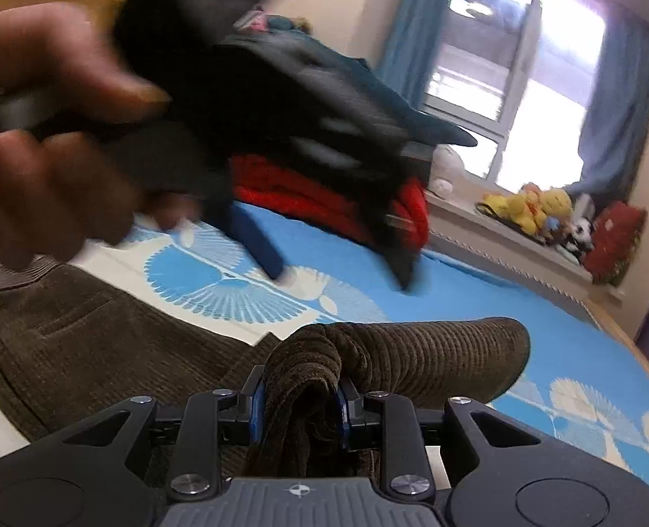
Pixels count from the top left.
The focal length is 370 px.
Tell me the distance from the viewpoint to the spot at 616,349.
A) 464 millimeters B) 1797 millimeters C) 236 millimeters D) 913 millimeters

D

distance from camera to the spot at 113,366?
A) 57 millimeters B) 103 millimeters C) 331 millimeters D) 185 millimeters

C

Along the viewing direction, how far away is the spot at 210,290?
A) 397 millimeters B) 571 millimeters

B

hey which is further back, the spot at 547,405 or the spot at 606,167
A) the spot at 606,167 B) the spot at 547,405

A

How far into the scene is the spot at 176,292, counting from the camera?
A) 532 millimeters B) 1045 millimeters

A

